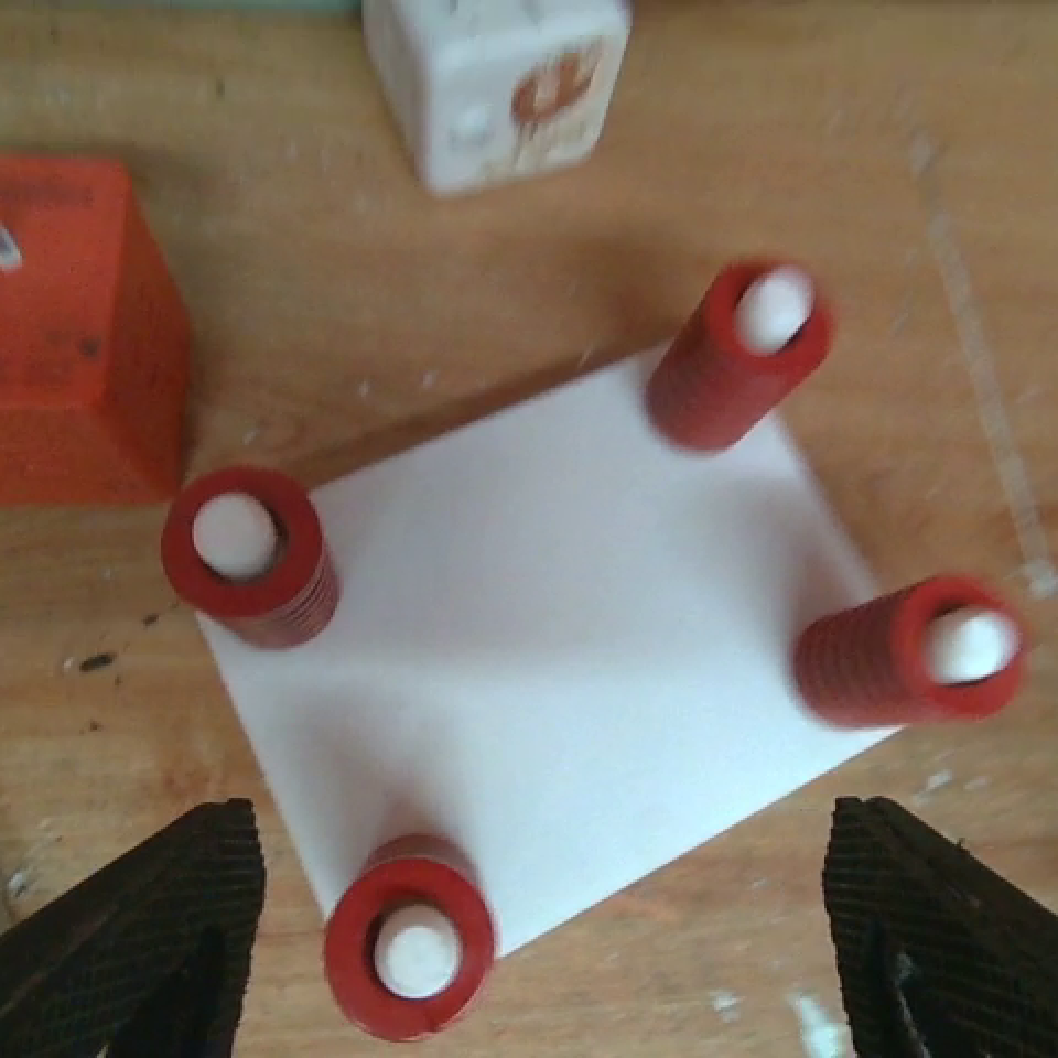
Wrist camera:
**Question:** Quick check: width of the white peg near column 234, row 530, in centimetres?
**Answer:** approx. 1.6 centimeters

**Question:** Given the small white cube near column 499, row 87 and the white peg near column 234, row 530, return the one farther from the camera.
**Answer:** the small white cube

